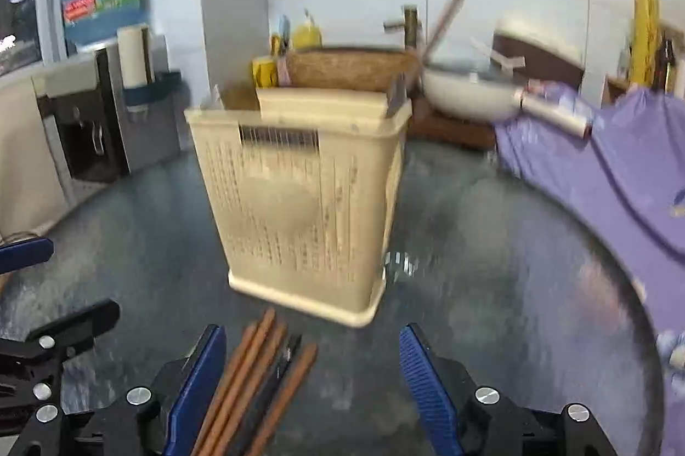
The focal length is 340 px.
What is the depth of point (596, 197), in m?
0.492
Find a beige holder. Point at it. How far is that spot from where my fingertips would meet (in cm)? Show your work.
Where the fingertips would meet: pixel (313, 333), depth ≈ 12.9 cm
Beige holder: pixel (300, 177), depth ≈ 19.8 cm
Forward = object depth − fingertip depth = 19.8 − 12.9 = 6.9 cm
Right of the fingertips ≈ -0.7 cm
Down from the fingertips ≈ -7.4 cm
Distance = √(forward² + right² + down²) = √(6.9² + (-0.7)² + (-7.4)²) = 10.1 cm
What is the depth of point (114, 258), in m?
0.336
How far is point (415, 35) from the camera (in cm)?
90.1
